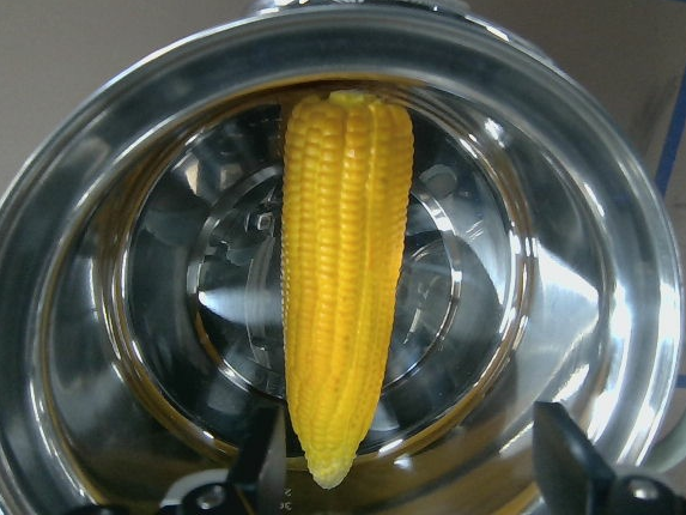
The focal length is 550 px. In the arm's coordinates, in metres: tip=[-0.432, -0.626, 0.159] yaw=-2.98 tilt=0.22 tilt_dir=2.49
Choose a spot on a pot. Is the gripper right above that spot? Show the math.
Pot: pixel (128, 329)
Going straight down, the gripper lands at: (369, 332)
Error right in the image ≈ -0.098 m
Error up in the image ≈ -0.002 m
Image right, in the arm's axes = (cos(yaw), sin(yaw)) = (cos(-2.98), sin(-2.98)) = (-0.987, -0.161)
Image up, in the arm's axes = (-sin(yaw), cos(yaw)) = (0.161, -0.987)
Move = error right · image right + error up · image up = -0.098 · (-0.987, -0.161) + (-0.002) · (0.161, -0.987) = (0.096, 0.018) m
Goal = tip + move = (-0.432, -0.626) + (0.096, 0.018) = (-0.336, -0.608) m
Length of the move = √(0.096² + 0.018²) = 0.098 m
Lined up (within 0.02 m)? 0.098 ≥ 0.02, so no
